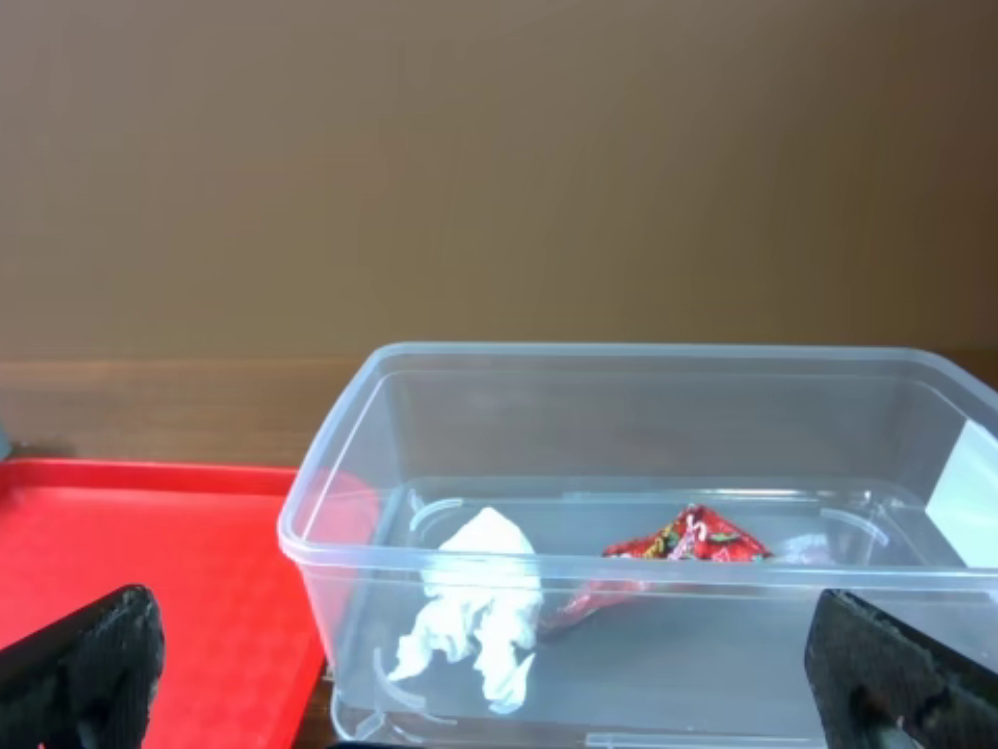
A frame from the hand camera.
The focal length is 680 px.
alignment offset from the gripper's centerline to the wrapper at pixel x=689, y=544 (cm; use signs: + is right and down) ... 10.7, 15.9
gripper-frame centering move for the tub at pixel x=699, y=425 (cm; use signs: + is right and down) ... 12.4, 12.2
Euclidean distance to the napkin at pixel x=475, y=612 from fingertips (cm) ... 18.0
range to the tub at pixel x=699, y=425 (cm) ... 39.6
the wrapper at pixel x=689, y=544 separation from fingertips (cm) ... 28.8
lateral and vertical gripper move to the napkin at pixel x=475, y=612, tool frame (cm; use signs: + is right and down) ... -0.5, 12.5
